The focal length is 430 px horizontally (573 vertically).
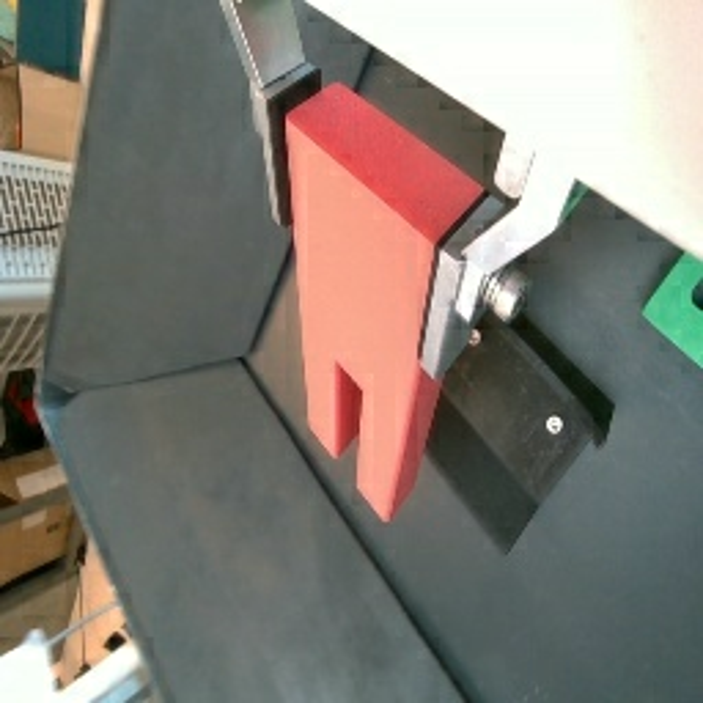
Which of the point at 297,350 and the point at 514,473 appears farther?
the point at 297,350

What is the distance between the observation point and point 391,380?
150 millimetres

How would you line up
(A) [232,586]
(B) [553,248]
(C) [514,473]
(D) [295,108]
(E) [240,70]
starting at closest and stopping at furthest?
(D) [295,108] → (B) [553,248] → (C) [514,473] → (E) [240,70] → (A) [232,586]

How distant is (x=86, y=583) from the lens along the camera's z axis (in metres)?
2.427

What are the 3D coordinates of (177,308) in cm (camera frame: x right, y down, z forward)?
(-18.3, -3.5, 47.0)

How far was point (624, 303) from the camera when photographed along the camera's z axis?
0.289 meters

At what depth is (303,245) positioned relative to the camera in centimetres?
15.1

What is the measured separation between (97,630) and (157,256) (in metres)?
2.518

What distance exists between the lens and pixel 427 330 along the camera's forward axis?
0.384 ft

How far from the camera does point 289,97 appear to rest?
0.128m

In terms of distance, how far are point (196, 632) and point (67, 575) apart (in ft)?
9.264

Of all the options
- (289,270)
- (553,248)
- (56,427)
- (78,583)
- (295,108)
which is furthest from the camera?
(78,583)

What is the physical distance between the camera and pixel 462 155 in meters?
0.342

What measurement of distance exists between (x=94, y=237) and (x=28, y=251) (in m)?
1.081

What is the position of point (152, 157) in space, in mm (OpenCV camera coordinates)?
(-181, -138, 402)

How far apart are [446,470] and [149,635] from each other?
1.003 feet

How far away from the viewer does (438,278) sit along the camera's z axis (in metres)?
0.103

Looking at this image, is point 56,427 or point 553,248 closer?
point 553,248

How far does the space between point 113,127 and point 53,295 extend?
0.160 m

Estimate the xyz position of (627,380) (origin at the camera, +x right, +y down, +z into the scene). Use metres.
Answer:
(0.195, 0.015, 0.291)

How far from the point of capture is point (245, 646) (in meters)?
0.397

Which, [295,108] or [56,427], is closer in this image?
[295,108]

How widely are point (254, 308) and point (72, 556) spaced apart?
2.739 meters
